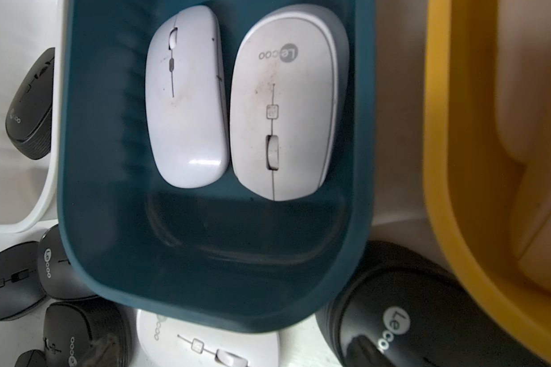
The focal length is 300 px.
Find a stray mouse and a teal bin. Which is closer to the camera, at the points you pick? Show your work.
Stray mouse: at (291, 68), depth ≈ 14.4 cm
Teal bin: at (211, 255), depth ≈ 18.9 cm
Comparison: 14.4 < 18.9
Closer to the camera: stray mouse
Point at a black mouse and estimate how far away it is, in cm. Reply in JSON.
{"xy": [12, 294], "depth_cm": 26.3}
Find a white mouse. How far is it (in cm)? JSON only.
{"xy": [184, 85], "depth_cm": 18.2}
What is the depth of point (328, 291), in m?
0.10
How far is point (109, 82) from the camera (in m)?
0.20
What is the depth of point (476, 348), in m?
0.11
